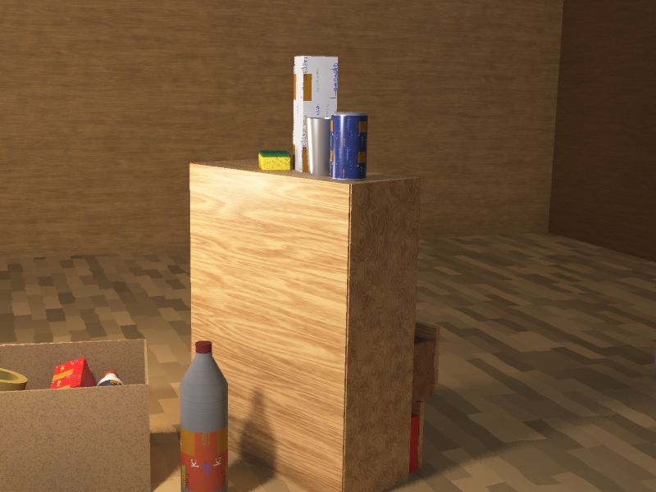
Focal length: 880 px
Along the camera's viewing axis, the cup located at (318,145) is 1.6 meters out.
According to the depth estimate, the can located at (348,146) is 1.6 meters from the camera.
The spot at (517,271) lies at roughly 3.8 meters from the camera.
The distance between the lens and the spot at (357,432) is 1.6 meters.
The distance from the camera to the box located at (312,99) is 1.7 meters.
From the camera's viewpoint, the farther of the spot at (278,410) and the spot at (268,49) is the spot at (268,49).
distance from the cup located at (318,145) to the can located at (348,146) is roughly 0.1 meters
